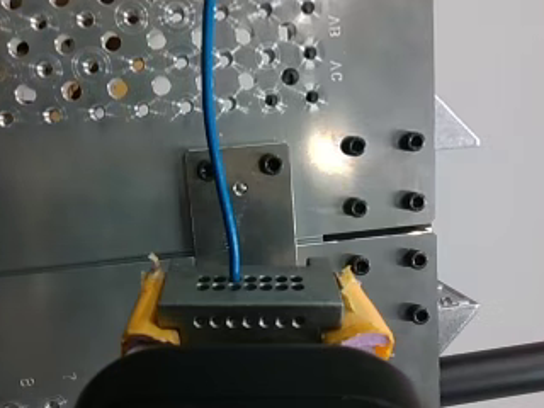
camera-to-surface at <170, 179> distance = 0.24 metres
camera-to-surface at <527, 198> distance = 0.31 metres
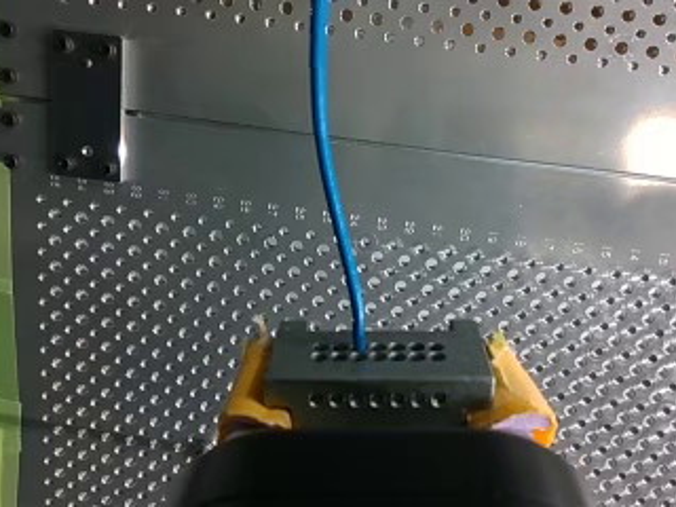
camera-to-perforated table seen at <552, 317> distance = 0.46 metres
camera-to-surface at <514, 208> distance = 0.44 metres
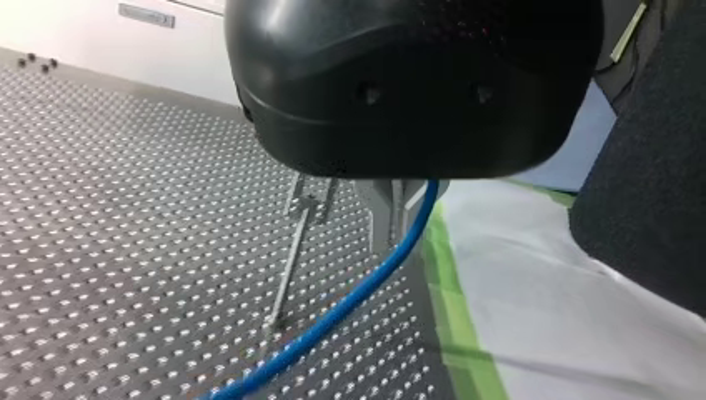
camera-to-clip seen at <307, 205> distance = 0.37 metres
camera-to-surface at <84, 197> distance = 0.49 metres
